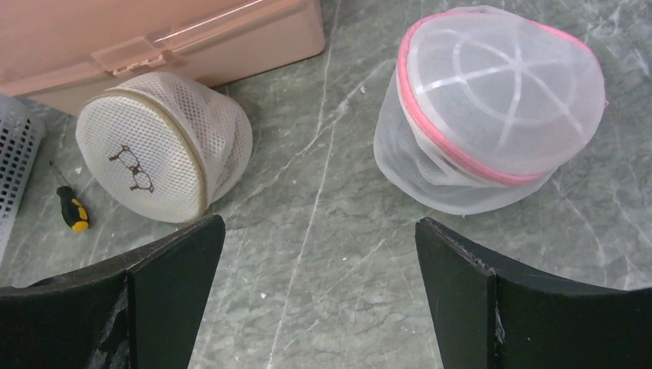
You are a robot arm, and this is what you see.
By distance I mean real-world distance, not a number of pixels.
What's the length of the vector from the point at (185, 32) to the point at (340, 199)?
24.4 cm.

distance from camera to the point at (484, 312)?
8.4 cm.

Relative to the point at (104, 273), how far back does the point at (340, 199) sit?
29.0 cm.

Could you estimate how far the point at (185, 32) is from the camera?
35.3 cm.

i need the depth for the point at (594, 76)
24.5 cm.

